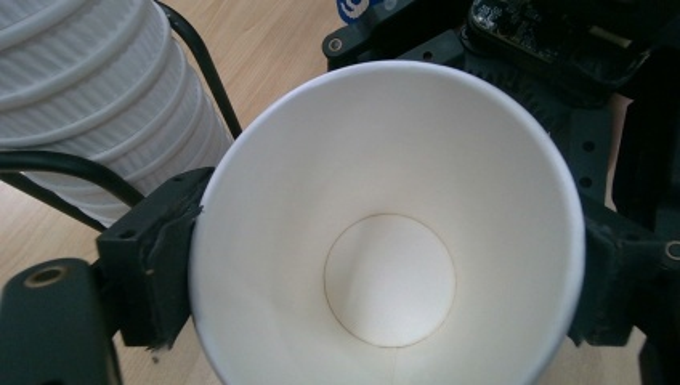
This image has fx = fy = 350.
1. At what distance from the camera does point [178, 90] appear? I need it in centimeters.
About 13.3 centimeters
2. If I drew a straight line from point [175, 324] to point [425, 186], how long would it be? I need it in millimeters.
About 62 millimeters
